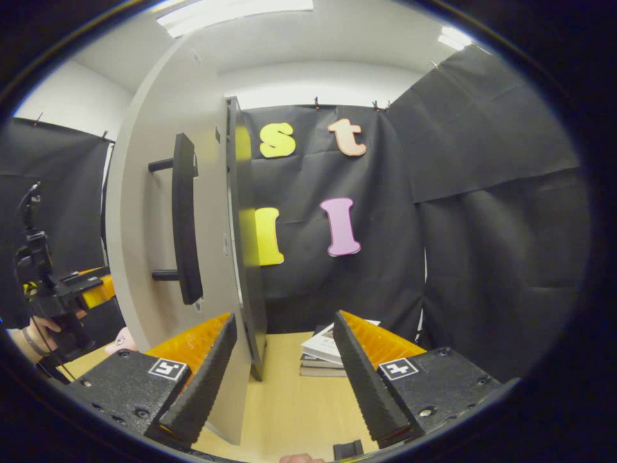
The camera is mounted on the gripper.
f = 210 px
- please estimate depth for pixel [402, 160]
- 915 mm.
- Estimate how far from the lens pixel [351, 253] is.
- 919 mm.
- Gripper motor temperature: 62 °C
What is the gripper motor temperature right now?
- 62 °C
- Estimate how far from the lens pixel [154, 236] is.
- 130 mm.
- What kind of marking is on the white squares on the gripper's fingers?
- Black-and-white square marker patterns
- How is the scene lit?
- Brightly, by ceiling lights
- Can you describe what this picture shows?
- A gripper with two orange and black fingers faces an open cabinet door with a black handle, with colourful letters on black cloth and a small stack of books behind it.
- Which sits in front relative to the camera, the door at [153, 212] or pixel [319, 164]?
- The door at [153, 212].
